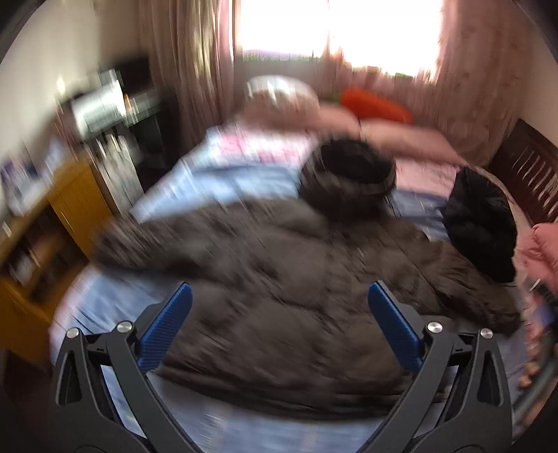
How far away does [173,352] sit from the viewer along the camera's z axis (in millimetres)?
293

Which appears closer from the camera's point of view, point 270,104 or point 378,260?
point 378,260

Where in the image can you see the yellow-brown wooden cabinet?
(69, 209)

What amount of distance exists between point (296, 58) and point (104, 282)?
5.098ft

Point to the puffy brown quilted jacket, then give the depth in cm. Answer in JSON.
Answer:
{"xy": [279, 296], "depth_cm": 40.2}

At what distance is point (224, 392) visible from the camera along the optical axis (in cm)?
27.2

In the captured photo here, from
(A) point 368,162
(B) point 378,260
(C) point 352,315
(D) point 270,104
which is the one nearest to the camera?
(C) point 352,315

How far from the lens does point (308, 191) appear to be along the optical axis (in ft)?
1.975

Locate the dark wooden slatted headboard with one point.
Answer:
[523, 167]

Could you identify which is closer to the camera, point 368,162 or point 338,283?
point 338,283

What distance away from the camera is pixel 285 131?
107.2 cm

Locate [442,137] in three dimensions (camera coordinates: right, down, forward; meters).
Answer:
(1.104, -0.569, 1.053)

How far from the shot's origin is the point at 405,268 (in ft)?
1.484

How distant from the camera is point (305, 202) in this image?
1.989ft

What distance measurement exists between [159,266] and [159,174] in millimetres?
1555

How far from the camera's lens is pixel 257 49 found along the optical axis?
1132 millimetres

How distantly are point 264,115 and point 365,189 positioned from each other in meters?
0.804

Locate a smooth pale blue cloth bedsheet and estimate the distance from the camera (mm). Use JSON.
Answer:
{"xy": [216, 185], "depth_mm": 710}

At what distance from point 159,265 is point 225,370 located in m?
0.280

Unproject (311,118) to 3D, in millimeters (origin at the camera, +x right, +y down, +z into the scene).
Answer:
(172, -553, 1048)

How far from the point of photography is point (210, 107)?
135.9cm
